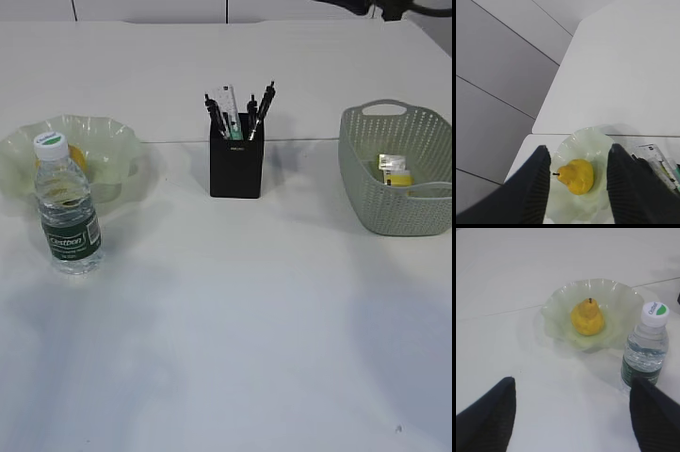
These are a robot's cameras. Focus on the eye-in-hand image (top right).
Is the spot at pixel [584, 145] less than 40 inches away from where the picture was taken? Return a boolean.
True

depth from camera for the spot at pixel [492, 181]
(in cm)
129

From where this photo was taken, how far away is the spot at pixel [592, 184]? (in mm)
512

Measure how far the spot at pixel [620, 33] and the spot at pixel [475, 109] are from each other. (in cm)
88

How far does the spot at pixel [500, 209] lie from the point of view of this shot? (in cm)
7

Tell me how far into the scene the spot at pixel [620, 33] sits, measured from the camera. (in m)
0.76

